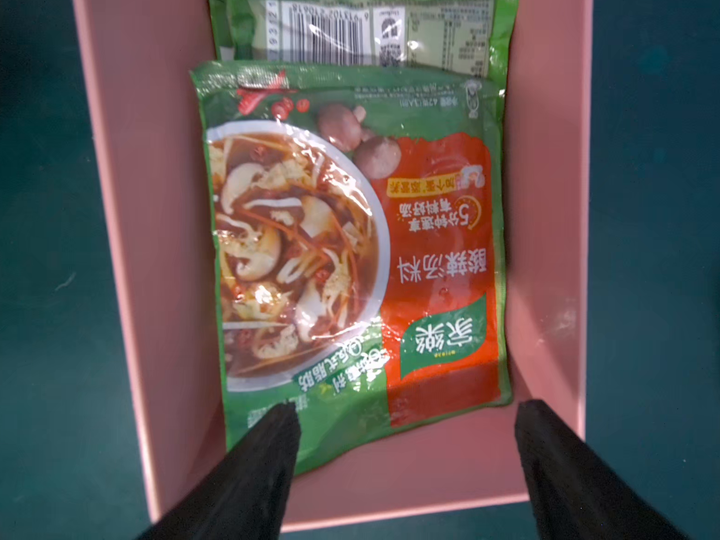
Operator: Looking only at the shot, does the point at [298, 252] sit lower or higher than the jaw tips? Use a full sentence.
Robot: The point at [298, 252] is higher in the shot.
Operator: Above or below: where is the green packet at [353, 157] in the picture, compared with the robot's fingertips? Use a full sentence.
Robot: The green packet at [353, 157] appears above the robot's fingertips in the picture.
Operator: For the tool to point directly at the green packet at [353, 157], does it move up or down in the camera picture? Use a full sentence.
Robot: Going by the hand-eye camera, the hand must shift toward the green packet at [353, 157] up.
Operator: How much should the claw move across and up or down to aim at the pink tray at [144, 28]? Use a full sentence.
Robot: The planar move that aligns the end effector with the pink tray is 9.8 centimetres to the left and 10.6 centimetres up.
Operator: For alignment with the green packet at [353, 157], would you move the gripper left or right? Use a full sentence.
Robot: For alignment with the green packet at [353, 157], the direction of travel is left.
